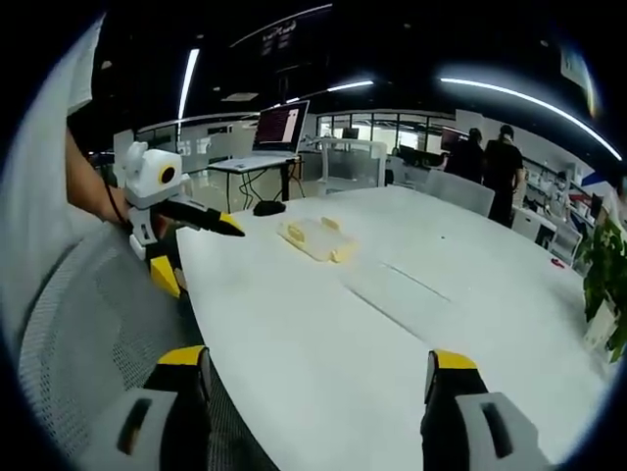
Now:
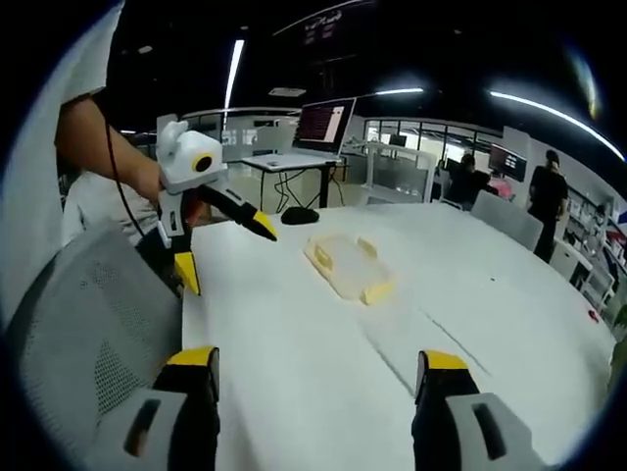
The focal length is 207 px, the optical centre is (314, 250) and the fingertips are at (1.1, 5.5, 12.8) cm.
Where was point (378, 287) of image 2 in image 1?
[344, 249]
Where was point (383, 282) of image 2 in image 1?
[347, 245]
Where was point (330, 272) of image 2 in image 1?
[303, 243]
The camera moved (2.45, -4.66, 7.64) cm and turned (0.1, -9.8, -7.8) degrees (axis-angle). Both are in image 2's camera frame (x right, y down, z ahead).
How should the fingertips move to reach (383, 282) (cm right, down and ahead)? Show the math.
Match in image 1: (347, 245)
Lens distortion: small
Without the rotation = (347, 245) rotated by (-0.1, 9.8, 7.8) degrees = (385, 252)
Shift in y = 252 - 282 = -30 px
Pixels from centre = 252 - 250 = 2 px
Depth = (focal length × move down - pixels from centre × move ahead) / shift = (207 × (-4.66) - 2 × 7.64) / (-30) = (-964.62 - 15.28) / (-30) = -979.9 / (-30) = 32.7 cm
Right of the camera ≈ 11.5 cm
Down from the camera ≈ 5.4 cm
Offset = (right, down, depth) - fingertips = (11.5, 5.4, 32.7) - (1.1, 5.5, 12.8) = (10.4, -0.1, 19.9) cm
Would closing now pinch that exact spot? no
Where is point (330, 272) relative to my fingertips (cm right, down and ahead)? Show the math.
Match in image 1: (303, 243)
Lens distortion: small
Without the rotation = (303, 243) rotated by (-0.1, 9.8, 7.8) degrees = (339, 244)
Shift in y = 244 - 272 = -28 px
Pixels from centre = 244 - 250 = -6 px
Depth = (focal length × move down - pixels from centre × move ahead) / shift = (207 × (-4.66) - (-6) × 7.64) / (-28) = (-964.62 - (-45.84)) / (-28) = -918.78 / (-28) = 32.8 cm
Right of the camera = (x - centre x) × depth / focal length = (330 - 314) × 32.8 / 207 = 2.5 cm
Down from the camera = (y - centre y) × depth / focal length = (272 - 250) × 32.8 / 207 = 3.5 cm
Offset = (right, down, depth) - fingertips = (2.5, 3.5, 32.8) - (1.1, 5.5, 12.8) = (1.4, -2.0, 20.0) cm
Would closing now pinch that exact spot? no
